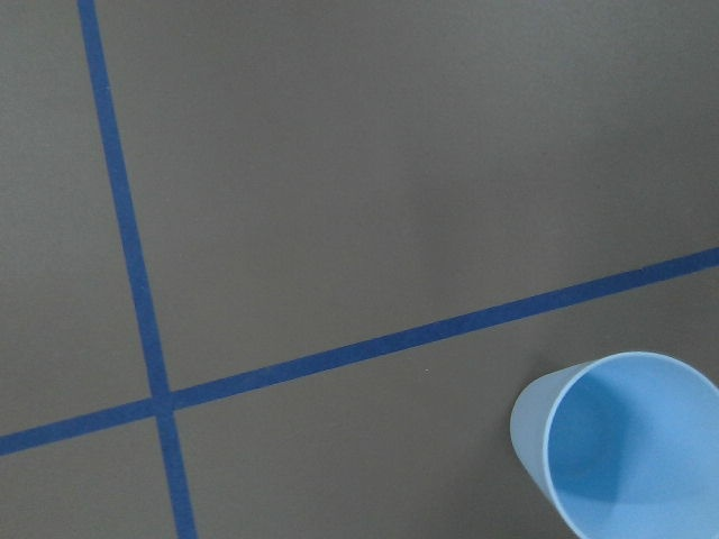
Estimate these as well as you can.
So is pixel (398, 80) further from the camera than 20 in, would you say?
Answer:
no
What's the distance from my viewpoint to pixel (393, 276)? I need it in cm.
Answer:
I'd estimate 29.2 cm.
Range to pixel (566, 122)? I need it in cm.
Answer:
30.4 cm, roughly.
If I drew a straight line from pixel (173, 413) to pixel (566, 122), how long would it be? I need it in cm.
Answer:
Roughly 27.6 cm in a straight line.
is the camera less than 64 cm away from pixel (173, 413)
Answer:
yes
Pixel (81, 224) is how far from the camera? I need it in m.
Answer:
It's 0.295 m away.
